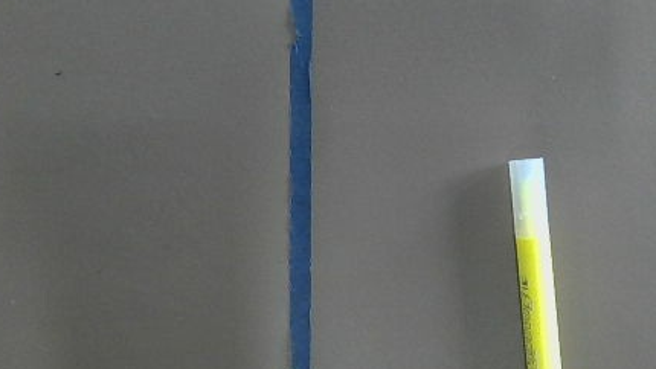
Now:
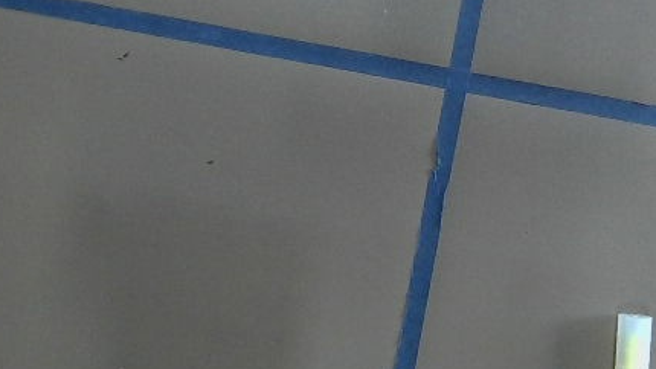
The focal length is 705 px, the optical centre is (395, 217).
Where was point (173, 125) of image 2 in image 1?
[11, 41]
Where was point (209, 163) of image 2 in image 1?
[58, 75]
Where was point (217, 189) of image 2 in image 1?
[71, 101]
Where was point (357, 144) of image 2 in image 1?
[208, 28]
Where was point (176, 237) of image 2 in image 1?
[39, 157]
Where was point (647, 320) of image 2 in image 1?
[538, 163]
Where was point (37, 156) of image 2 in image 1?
out of view
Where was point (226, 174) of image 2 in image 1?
[77, 83]
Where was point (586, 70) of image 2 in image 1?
out of view
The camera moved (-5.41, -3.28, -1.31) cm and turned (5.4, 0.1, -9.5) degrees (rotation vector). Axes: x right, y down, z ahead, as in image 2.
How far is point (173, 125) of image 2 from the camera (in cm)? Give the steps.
Same point in image 1: (11, 41)
Lens distortion: small
Without the rotation = (11, 41) rotated by (-5.4, -0.1, 9.5) degrees = (46, 51)
Parallax in x = 46 - 173 = -127 px
Pixels from centre = 46 - 395 = -349 px
Depth = (focal length × move right - pixels from centre × move ahead) / parallax = (705 × (-5.41) - (-349) × (-1.31)) / (-127) = (-3814.05 - 457.19) / (-127) = -4271.24 / (-127) = 33.6 cm
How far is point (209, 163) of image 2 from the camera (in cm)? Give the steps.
Same point in image 1: (58, 75)
Lens distortion: small
Without the rotation = (58, 75) rotated by (-5.4, -0.1, 9.5) degrees = (85, 90)
Parallax in x = 85 - 209 = -124 px
Pixels from centre = 85 - 395 = -310 px
Depth = (focal length × move right - pixels from centre × move ahead) / parallax = (705 × (-5.41) - (-310) × (-1.31)) / (-124) = (-3814.05 - 406.1) / (-124) = -4220.15 / (-124) = 34.0 cm
